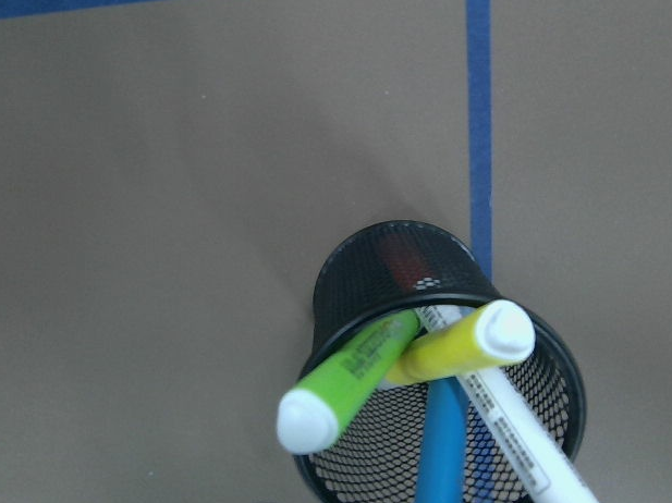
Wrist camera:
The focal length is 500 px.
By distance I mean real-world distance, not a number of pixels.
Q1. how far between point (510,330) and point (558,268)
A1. 132 millimeters

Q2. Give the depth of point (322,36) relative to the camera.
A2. 207 millimeters

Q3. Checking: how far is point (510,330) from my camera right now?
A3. 122 millimeters

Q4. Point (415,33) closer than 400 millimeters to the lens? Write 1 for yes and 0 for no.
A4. 1

